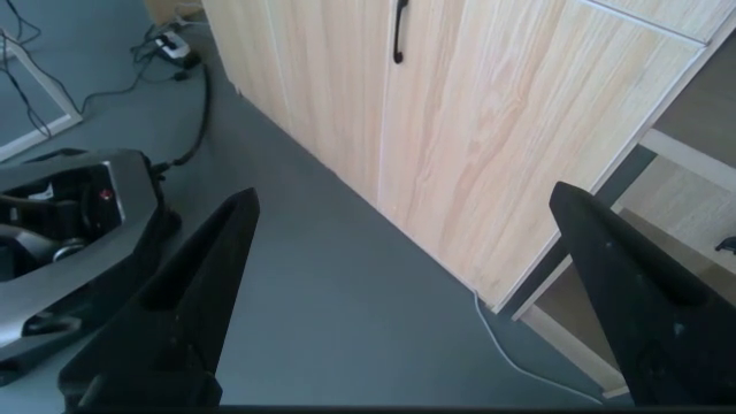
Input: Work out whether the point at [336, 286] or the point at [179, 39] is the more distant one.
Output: The point at [179, 39]
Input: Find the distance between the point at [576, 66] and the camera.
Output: 510mm
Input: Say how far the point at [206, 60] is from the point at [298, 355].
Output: 1337mm
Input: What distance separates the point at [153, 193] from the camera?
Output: 967mm
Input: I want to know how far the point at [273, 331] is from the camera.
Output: 1010mm
